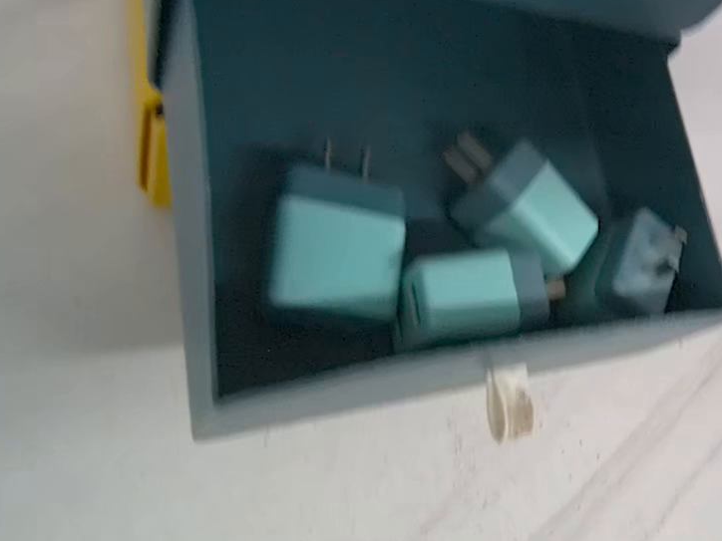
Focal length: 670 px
Q1. Is pixel (642, 241) set back farther from the camera than pixel (137, 325)? Reply YES or NO.
A1. NO

Q2. please estimate depth for pixel (464, 194)
No need to be exact. Reply in plain English.
A2. The distance between the lens and pixel (464, 194) is 0.25 metres.

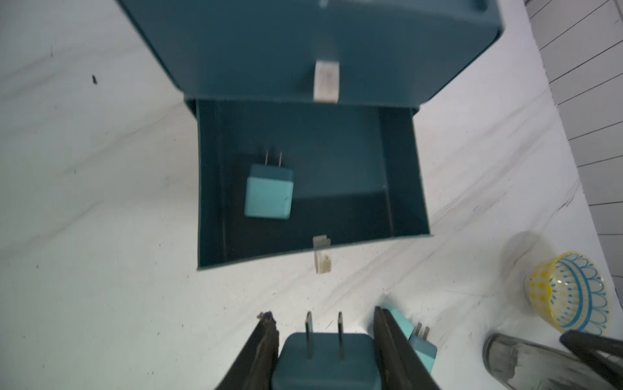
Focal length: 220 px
Q3. Is pixel (393, 67) set back farther from the camera than pixel (535, 79)? Reply YES or NO.
A3. NO

Q4. please estimate depth for pixel (578, 15)
No need to be exact. Reply in plain English.
A4. The distance between the lens and pixel (578, 15) is 0.46 metres.

